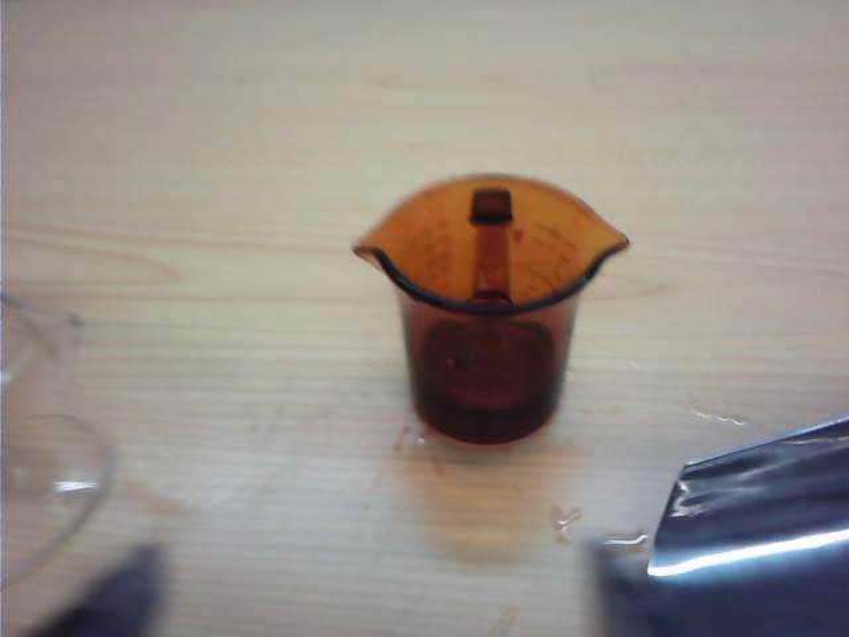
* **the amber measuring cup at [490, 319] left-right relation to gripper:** right
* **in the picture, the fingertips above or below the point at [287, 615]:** above
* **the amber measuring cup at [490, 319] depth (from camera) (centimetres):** 14.5
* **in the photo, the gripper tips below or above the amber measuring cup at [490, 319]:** below
